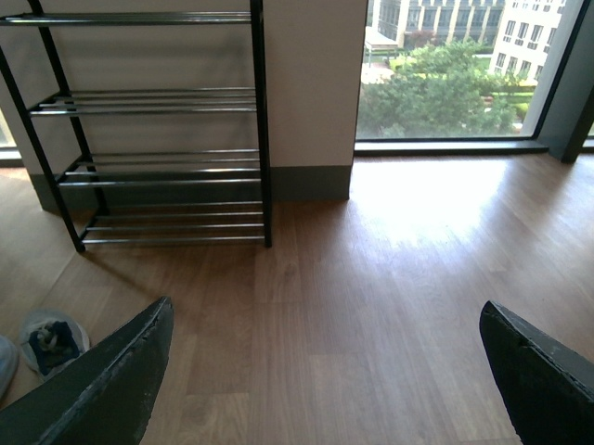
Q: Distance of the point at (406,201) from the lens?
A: 1.173 metres
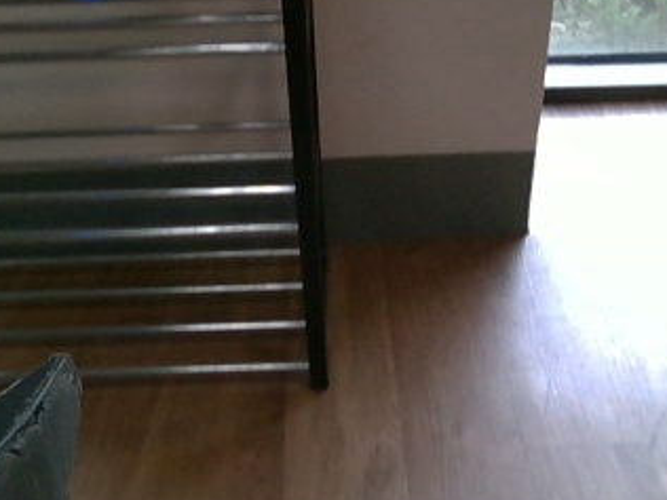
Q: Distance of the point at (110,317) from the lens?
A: 0.882 metres
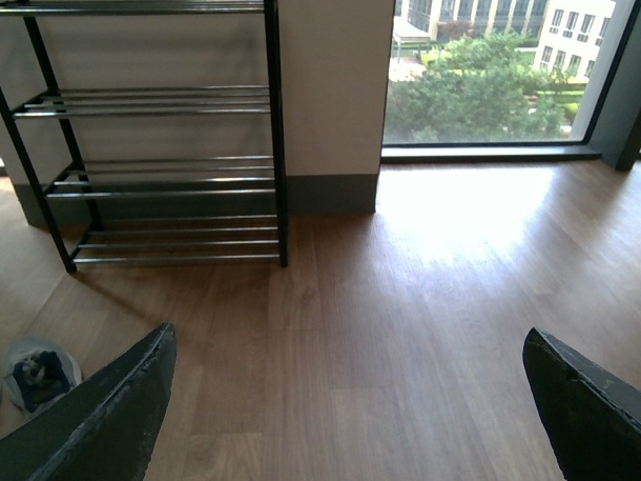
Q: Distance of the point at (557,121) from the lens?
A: 1.495 metres
